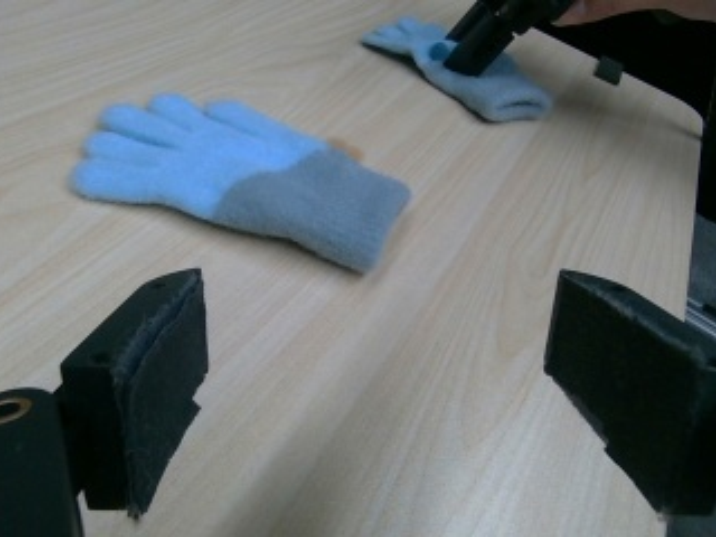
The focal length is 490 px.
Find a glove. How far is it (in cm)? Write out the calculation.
Pixel: (211, 162)
Edges: (96, 132), (398, 214)
Apparent size = √((398 − 96)² + (214 − 132)²) = 313 px
Actual size ≈ 13.2 cm
Distance from the camera = focal length × actual size ÷ apparent size = 490 × 13.2 ÷ 313 = 20.7 cm
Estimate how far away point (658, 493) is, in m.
0.073
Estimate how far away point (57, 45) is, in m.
0.246
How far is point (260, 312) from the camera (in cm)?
17.4
